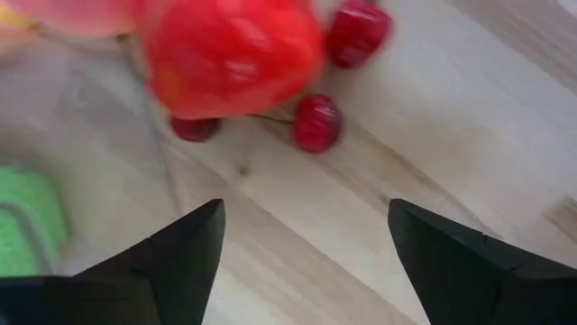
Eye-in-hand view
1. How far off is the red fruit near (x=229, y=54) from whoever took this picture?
Somewhere near 75 millimetres.
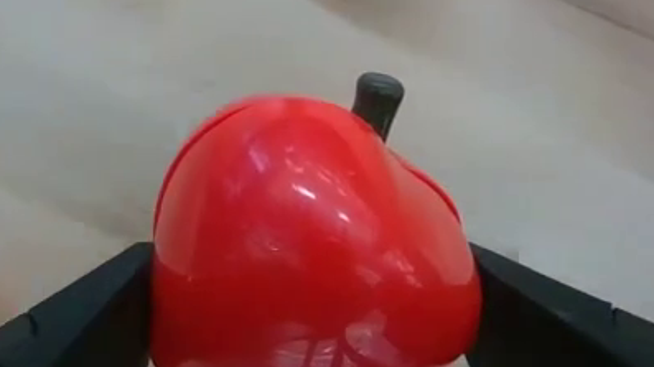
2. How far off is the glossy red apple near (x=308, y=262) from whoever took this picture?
Somewhere near 79 millimetres.
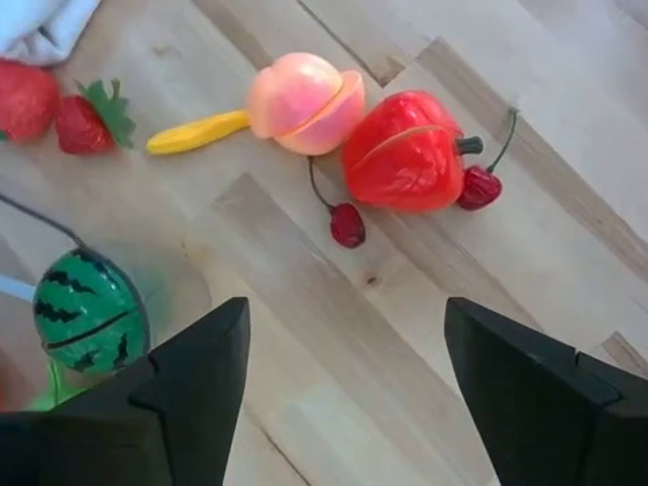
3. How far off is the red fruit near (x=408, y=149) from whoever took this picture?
Somewhere near 198 millimetres.
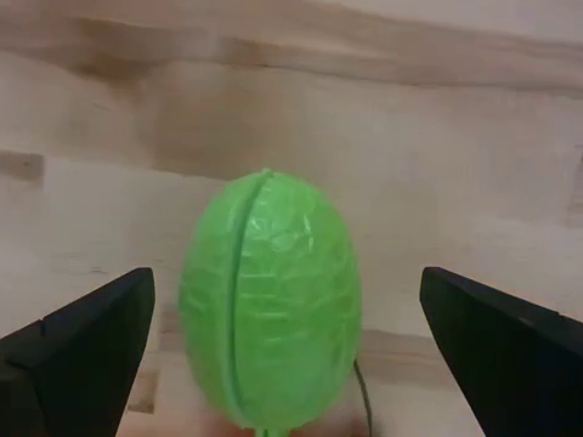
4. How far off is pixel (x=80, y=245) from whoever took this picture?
Somewhere near 128 millimetres.
